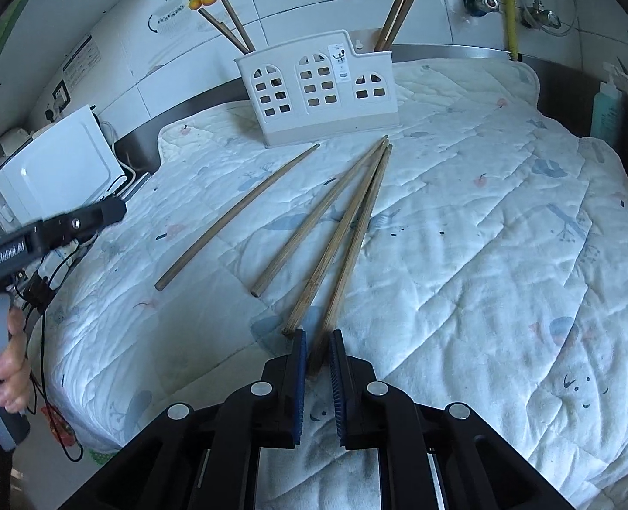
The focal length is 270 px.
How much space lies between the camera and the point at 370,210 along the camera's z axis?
0.620 feet

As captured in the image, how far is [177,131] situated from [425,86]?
494 millimetres

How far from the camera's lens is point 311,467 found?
83mm

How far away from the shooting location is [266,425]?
2.40 inches

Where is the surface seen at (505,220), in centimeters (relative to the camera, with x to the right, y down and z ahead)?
(13.2, -2.6, 15.0)

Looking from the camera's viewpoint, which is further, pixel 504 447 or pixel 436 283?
pixel 436 283

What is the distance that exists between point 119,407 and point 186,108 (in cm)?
55.6

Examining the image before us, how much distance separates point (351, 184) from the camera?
22.4 cm

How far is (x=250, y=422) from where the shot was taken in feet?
0.19

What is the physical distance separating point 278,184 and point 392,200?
11.7 centimetres

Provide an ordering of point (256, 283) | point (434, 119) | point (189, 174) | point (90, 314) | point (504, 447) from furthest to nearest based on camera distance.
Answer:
1. point (189, 174)
2. point (434, 119)
3. point (90, 314)
4. point (256, 283)
5. point (504, 447)

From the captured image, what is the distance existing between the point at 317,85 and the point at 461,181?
0.684ft

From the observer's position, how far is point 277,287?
161 mm

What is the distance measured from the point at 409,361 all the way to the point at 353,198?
0.14 meters

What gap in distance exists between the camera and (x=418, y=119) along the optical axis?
32.4 centimetres

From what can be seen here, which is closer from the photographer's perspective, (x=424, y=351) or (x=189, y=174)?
(x=424, y=351)

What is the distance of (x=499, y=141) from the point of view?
9.35 inches

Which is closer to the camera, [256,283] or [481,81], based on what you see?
[256,283]

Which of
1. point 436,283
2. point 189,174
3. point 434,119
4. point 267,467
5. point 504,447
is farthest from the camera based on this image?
point 189,174

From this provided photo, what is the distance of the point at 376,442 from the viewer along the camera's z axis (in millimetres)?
59

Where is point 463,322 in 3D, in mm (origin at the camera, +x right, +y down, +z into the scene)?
(72, 31, 112)

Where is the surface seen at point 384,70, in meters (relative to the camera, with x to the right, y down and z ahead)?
(0.085, -0.226, 0.264)

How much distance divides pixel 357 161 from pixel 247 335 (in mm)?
198
